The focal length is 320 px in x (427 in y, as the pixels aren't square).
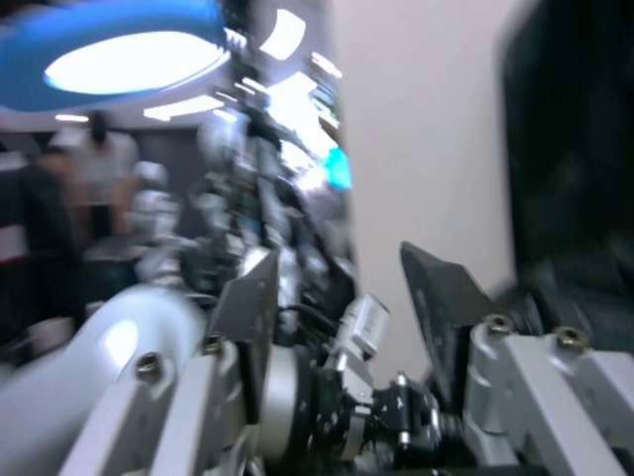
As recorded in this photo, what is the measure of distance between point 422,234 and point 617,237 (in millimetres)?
311

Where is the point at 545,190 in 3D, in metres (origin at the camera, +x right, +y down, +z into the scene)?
(0.287, -0.046, 0.400)

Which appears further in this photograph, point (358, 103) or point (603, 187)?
point (358, 103)

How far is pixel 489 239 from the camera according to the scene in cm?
52.9

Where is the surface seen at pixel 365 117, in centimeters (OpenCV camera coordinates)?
(10.9, -20.8, 72.5)

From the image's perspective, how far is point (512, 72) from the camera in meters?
0.404

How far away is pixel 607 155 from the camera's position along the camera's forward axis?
1.152 feet

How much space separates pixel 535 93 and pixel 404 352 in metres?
0.488

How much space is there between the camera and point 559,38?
0.360 meters

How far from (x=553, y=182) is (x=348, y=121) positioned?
0.471 metres

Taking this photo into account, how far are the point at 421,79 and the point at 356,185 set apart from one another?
9.95 inches

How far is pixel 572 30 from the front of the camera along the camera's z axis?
13.78 inches

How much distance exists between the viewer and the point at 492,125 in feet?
1.624

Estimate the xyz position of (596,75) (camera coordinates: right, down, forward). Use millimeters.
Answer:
(300, -132, 342)

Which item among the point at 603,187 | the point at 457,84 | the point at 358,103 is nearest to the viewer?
the point at 603,187

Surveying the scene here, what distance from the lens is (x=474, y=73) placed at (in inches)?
19.86

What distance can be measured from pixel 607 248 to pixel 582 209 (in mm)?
41

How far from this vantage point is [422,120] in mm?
601

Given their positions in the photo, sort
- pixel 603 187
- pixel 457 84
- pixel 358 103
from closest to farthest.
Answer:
pixel 603 187 < pixel 457 84 < pixel 358 103

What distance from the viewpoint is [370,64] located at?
688 mm

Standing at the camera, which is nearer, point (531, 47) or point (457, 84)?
point (531, 47)

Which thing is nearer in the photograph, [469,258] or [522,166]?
[522,166]

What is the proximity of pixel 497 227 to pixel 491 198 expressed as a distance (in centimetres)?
3.7
